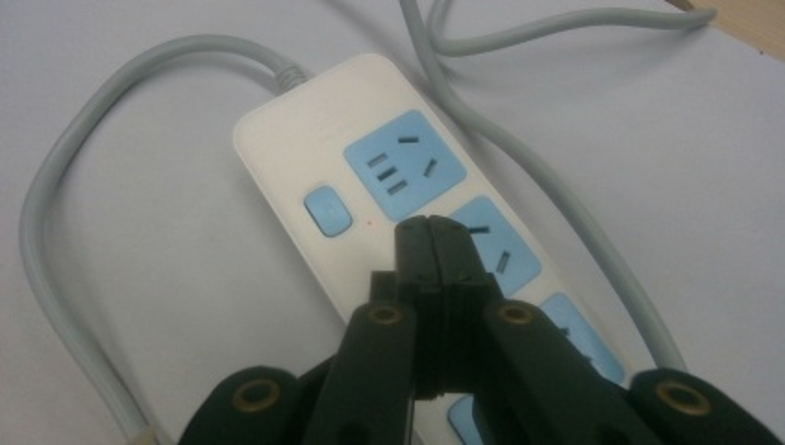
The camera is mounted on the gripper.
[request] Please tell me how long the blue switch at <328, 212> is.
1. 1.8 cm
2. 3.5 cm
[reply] 1
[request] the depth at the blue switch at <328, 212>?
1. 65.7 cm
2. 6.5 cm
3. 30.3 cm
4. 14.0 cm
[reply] 4
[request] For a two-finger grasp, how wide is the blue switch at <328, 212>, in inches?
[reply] 0.5 in
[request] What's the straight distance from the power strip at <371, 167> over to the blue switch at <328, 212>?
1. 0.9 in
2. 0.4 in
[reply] 1
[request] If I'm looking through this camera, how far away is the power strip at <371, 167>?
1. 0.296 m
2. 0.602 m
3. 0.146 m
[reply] 3
